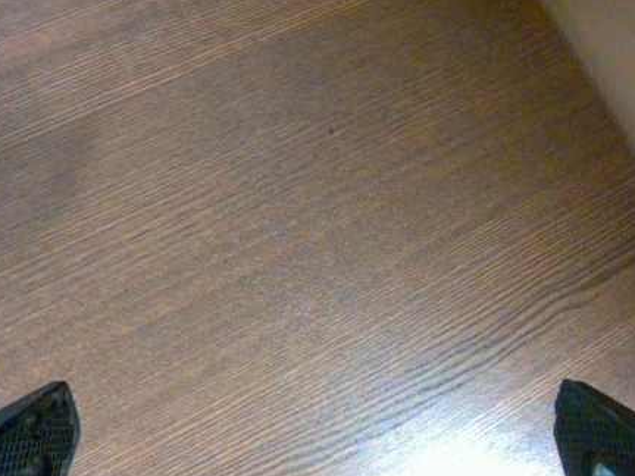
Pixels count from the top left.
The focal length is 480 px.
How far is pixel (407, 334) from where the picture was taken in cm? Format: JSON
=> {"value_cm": 31.6}
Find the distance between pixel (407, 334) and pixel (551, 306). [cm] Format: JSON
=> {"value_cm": 10.7}
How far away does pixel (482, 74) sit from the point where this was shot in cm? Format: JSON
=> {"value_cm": 36.2}
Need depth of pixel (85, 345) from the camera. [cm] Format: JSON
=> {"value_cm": 28.3}
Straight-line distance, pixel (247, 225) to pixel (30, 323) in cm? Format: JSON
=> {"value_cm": 14.3}
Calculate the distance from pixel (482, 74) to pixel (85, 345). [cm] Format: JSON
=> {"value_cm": 33.5}
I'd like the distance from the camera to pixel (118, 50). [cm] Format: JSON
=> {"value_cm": 31.9}
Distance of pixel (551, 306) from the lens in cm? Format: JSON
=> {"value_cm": 33.6}
